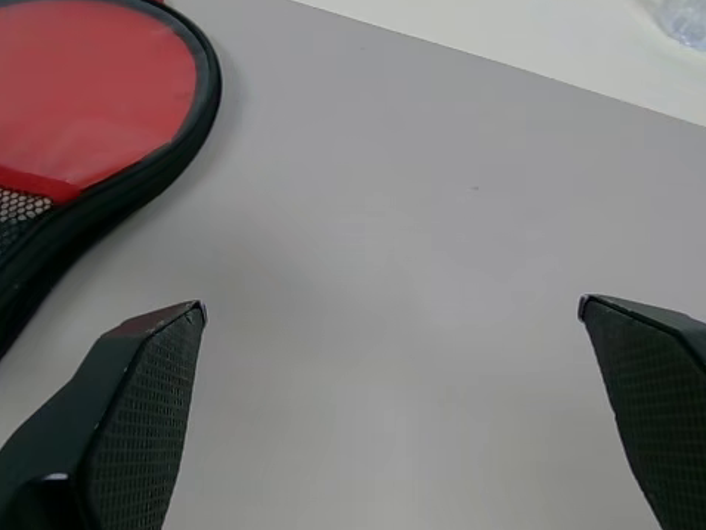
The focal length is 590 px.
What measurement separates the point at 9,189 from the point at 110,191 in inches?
1.75

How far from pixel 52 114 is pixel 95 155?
3.7cm

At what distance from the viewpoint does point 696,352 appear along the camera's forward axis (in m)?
0.076

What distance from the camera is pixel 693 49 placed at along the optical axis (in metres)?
0.483

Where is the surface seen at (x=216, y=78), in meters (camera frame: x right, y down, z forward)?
(-0.079, -0.107, 0.332)

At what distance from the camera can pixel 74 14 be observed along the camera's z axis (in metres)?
0.339

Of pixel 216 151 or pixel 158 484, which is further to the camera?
pixel 216 151

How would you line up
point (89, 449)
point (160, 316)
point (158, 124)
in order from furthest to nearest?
point (158, 124) → point (160, 316) → point (89, 449)

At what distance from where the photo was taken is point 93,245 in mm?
270

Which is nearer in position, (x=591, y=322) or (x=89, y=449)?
(x=89, y=449)

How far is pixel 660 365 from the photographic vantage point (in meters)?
0.082

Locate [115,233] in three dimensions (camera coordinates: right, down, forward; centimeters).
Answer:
(-11.4, -1.5, 27.6)

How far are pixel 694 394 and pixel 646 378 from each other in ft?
0.039

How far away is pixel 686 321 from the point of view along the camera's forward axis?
0.086 meters

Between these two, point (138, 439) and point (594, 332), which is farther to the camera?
point (594, 332)

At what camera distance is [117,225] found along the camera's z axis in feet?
0.913

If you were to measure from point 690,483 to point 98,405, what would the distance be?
74mm

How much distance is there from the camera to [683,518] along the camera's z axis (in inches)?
3.02

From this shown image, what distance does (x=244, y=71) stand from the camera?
1.153 ft

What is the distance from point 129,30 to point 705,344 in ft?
1.156

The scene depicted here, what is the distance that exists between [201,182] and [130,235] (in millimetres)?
47

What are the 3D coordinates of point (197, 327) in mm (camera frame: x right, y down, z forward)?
(-28, 11, 104)

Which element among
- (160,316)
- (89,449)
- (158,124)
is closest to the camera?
(89,449)
